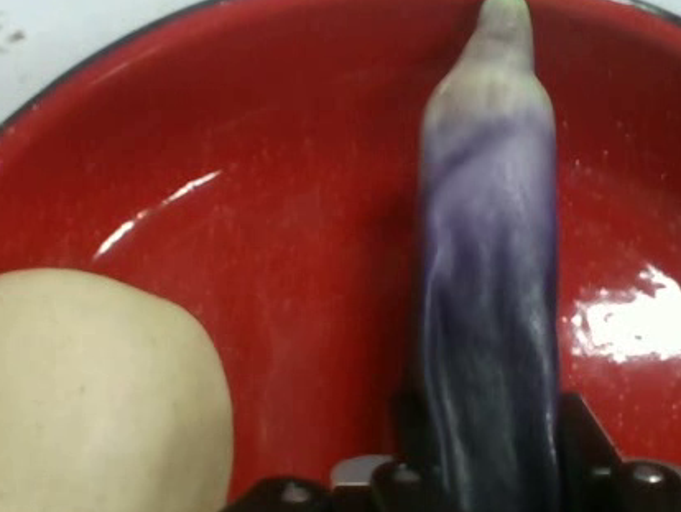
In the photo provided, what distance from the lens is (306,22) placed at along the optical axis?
0.776ft

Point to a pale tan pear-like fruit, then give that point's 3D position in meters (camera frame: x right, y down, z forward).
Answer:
(41, 450), at (-0.051, 0.033, 0.169)

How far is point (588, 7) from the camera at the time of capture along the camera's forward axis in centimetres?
22.4

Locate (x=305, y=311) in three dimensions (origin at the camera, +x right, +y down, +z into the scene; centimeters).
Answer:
(-0.9, 1.4, 24.2)

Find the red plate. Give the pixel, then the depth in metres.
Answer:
(288, 121), 0.251 metres

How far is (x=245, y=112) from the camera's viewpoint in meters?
0.249

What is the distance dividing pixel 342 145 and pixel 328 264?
0.101ft

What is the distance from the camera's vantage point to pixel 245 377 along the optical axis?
23.8 cm

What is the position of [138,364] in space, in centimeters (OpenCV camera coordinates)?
(-3.7, 2.0, 18.0)

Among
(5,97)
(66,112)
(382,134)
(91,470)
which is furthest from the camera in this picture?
(5,97)

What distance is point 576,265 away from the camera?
23.8cm

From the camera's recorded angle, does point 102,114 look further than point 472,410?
Yes

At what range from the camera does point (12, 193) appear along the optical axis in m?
0.229

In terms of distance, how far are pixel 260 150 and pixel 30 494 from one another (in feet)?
0.371

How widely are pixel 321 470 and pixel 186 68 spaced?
0.100 m

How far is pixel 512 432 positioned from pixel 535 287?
0.025m

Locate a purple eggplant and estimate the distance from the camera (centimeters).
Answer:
(492, 270), 17.5 centimeters

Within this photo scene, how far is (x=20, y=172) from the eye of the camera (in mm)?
228

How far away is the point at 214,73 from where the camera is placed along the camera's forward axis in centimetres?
24.0
